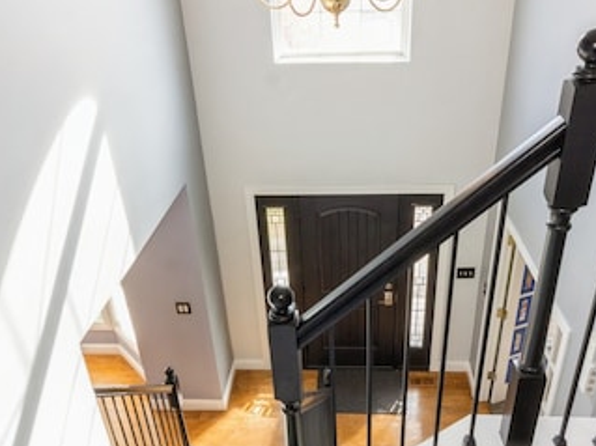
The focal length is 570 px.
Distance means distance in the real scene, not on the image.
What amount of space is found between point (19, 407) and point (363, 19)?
11.7 ft

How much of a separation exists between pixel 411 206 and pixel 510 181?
153 inches

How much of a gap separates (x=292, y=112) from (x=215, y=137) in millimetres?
684

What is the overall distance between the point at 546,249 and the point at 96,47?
2505mm

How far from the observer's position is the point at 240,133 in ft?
15.7

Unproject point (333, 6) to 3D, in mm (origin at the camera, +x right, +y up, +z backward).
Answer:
(206, 1170, -3162)

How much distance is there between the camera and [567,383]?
10.6 feet

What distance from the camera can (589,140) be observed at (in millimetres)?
1109

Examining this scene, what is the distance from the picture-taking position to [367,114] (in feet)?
15.0

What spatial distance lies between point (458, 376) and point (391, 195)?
82.2 inches

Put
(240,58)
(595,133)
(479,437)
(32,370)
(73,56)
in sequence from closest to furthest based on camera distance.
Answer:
(595,133), (479,437), (32,370), (73,56), (240,58)

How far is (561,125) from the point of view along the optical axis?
111 cm

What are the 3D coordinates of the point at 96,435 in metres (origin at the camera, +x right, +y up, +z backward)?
(-1.04, -1.11, -2.97)

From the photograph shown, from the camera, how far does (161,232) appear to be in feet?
15.0

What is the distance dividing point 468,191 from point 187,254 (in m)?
3.75

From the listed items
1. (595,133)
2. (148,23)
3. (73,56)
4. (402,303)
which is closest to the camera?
(595,133)

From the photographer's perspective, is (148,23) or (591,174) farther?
(148,23)

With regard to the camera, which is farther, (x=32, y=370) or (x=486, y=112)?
(x=486, y=112)

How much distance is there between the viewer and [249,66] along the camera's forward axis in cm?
447

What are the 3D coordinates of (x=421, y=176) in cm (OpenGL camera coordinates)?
(106, 39, -479)

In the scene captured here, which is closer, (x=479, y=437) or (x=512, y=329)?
(x=479, y=437)

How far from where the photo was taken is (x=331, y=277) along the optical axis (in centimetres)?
540

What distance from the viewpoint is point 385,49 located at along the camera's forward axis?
447cm
